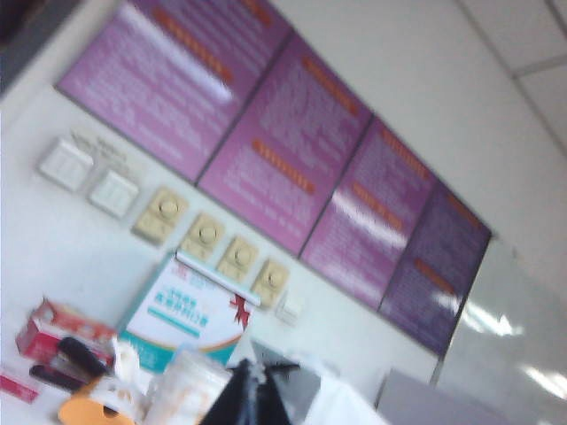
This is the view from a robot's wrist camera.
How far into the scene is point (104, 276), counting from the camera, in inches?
Close to 40 in.
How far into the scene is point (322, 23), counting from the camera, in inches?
Close to 52 in.
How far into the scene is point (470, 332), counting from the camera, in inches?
Close to 70 in.
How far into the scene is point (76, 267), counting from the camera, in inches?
Close to 39 in.
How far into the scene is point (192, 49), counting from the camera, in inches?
Close to 44 in.
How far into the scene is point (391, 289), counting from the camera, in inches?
Close to 59 in.
